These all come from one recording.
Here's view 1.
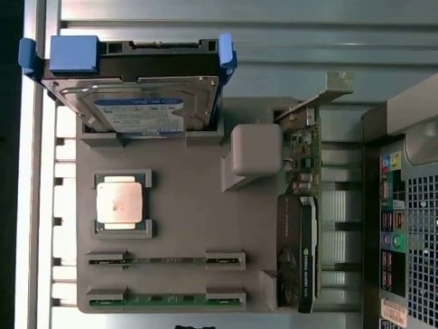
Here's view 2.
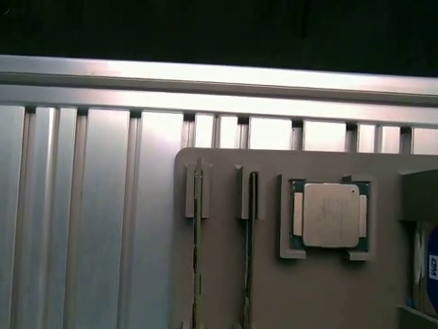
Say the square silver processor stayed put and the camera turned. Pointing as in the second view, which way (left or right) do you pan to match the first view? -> right
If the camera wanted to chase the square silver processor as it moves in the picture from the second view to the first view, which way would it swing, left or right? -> left
